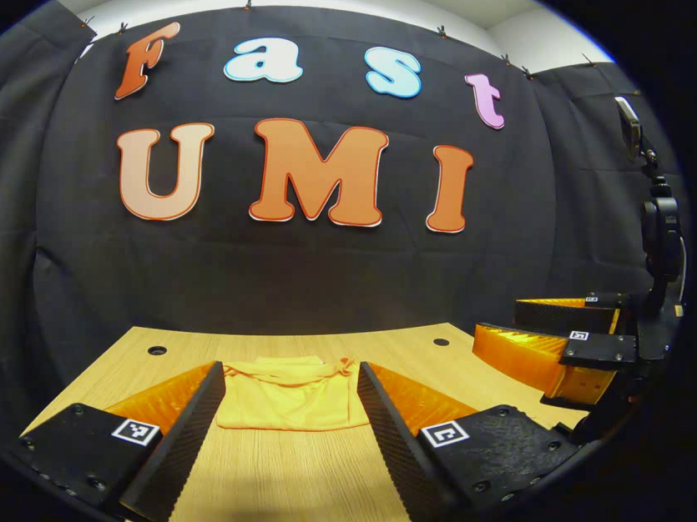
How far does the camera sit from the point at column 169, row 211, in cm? 60.9
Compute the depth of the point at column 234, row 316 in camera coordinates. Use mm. 746
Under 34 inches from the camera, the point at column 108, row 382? yep
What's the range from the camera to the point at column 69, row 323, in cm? 47.5
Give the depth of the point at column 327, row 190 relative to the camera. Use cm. 71.5
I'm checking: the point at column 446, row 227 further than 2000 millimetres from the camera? nope
